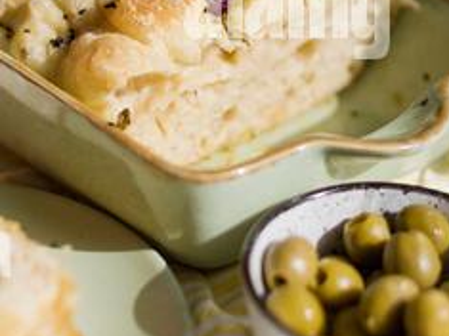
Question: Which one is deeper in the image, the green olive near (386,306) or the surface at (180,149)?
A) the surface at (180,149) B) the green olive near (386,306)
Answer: A)

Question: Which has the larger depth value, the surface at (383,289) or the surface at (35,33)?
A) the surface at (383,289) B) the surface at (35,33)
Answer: B)

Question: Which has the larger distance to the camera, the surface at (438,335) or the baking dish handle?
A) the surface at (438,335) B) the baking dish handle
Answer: B)

